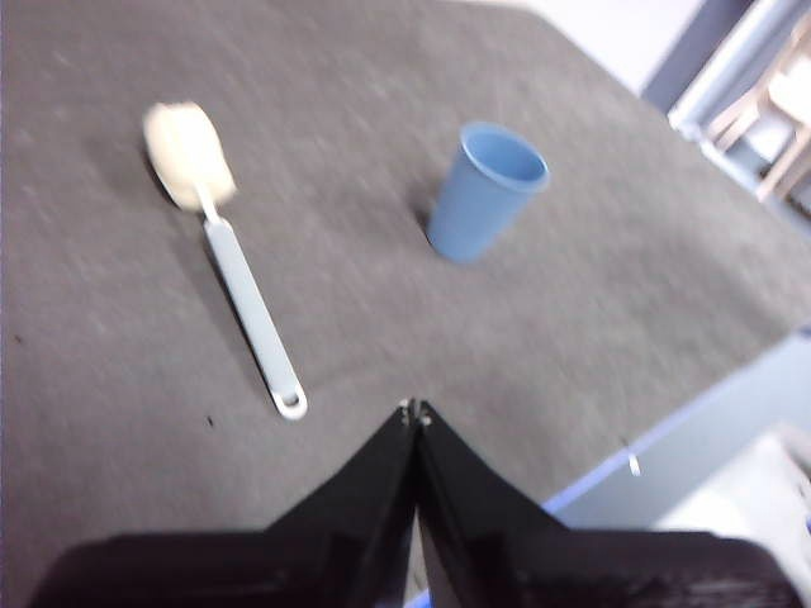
<question>If I want a cropped picture showing the cup without the handle, should I cut from the left or right side? Format: JSON</question>
<answer>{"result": "left"}</answer>
<question>Looking from the camera, where would a wedge on the cup stop it from drifting sideways into the handle, right or left? Format: JSON</question>
<answer>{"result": "left"}</answer>
<question>With y measured upward from the image's bottom edge, which of the handle or the cup comes first when sorting by y descending? Format: JSON</question>
<answer>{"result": "the cup"}</answer>
